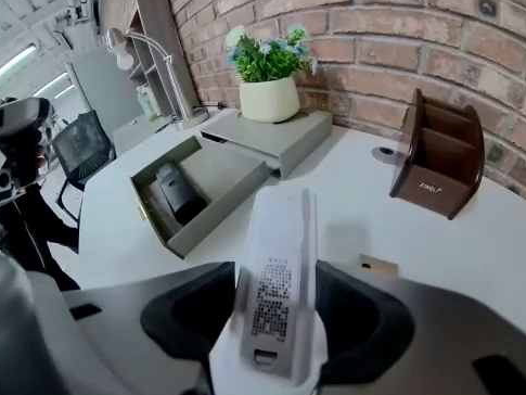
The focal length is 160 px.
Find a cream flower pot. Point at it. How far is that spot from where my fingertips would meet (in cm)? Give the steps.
Where the fingertips would meet: pixel (264, 262), depth ≈ 10.7 cm
Cream flower pot: pixel (271, 91), depth ≈ 27.6 cm
Ahead = object depth − fingertip depth = 27.6 − 10.7 = 16.9 cm
Right of the fingertips ≈ 0.2 cm
Down from the fingertips ≈ -22.3 cm
Total distance = √(ahead² + right² + down²) = √(16.9² + 0.2² + (-22.3)²) = 28.0 cm
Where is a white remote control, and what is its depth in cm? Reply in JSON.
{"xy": [278, 277], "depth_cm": 8.7}
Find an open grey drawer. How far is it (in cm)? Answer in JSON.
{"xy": [208, 193], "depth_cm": 26.2}
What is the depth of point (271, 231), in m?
0.10
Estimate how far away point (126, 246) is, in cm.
20.3
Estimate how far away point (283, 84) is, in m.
0.28
